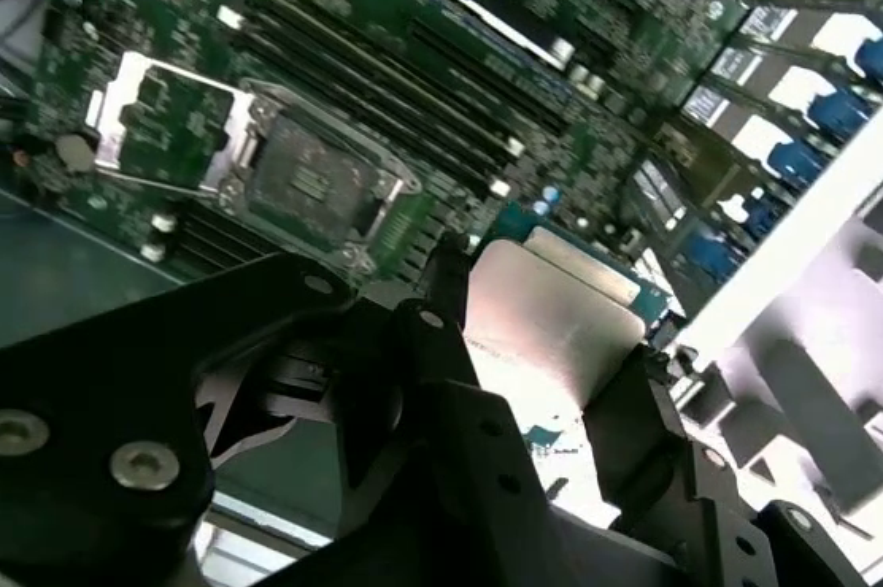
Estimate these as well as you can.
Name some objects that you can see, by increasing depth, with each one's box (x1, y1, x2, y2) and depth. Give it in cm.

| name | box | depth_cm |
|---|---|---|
| blue connector | [807, 89, 873, 143] | 20.6 |
| blue connector | [767, 140, 827, 192] | 21.0 |
| blue connector | [742, 195, 788, 241] | 22.6 |
| blue connector | [683, 232, 742, 284] | 23.4 |
| black memory slot | [410, 21, 569, 135] | 30.9 |

